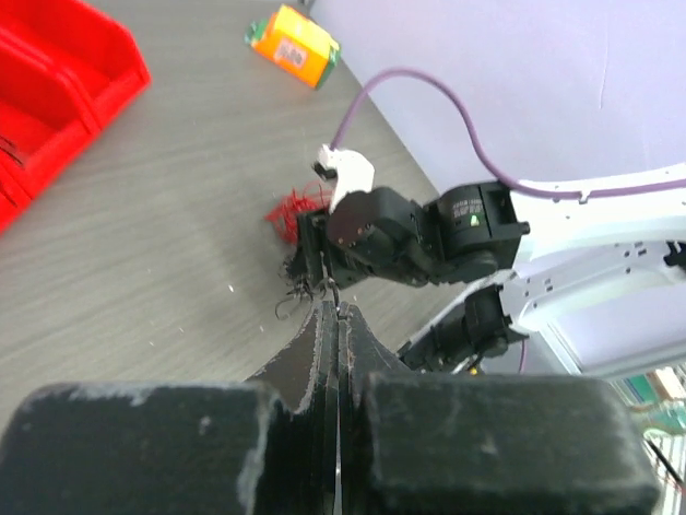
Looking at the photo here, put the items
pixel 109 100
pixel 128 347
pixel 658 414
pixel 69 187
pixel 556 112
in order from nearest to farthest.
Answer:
pixel 128 347, pixel 69 187, pixel 109 100, pixel 556 112, pixel 658 414

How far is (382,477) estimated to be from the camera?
32 mm

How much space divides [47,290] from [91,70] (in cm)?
31.3

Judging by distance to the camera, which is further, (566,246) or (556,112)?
(556,112)

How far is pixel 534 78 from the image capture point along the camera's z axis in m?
0.73

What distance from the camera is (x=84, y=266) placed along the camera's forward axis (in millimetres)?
446

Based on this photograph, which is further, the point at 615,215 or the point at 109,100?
the point at 109,100

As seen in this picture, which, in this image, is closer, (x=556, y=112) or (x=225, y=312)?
(x=225, y=312)

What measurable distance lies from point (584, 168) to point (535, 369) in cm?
36.6

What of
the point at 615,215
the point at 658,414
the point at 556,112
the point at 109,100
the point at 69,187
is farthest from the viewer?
the point at 658,414

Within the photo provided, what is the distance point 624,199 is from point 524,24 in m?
0.49

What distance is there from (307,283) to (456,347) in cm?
24.9

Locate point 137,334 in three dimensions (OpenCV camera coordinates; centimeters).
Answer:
(-21.3, 7.9, 44.3)

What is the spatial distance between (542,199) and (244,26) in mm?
655

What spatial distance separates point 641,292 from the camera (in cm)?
74.8

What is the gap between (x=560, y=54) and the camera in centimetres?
69.6

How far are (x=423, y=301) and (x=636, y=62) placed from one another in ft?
1.59

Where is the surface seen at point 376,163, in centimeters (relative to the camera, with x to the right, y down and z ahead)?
(6.3, -17.7, 80.9)

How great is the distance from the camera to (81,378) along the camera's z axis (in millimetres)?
399

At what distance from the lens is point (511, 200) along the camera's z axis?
0.38 meters

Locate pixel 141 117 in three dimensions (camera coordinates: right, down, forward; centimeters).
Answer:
(-26.8, -18.6, 56.8)

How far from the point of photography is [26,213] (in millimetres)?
439

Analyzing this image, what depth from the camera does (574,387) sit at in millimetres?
35
